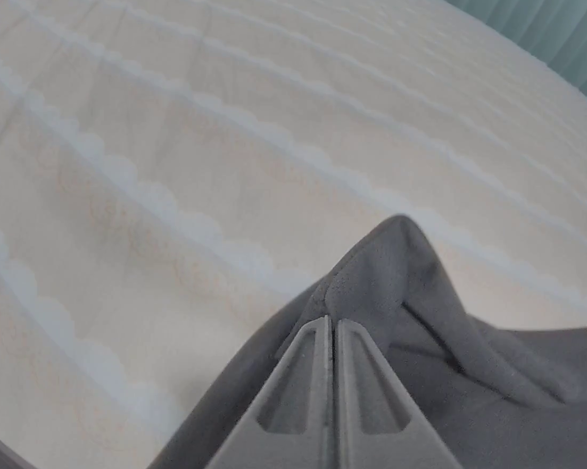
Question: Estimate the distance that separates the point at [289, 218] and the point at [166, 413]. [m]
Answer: 0.100 meters.

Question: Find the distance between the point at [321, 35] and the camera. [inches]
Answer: 9.8 inches.

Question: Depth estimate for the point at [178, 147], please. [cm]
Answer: 14.7 centimeters.

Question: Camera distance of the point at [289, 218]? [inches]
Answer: 5.5 inches.

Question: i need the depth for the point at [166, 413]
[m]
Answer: 0.093 meters.

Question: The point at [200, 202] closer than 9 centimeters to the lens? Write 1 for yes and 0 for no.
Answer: 0

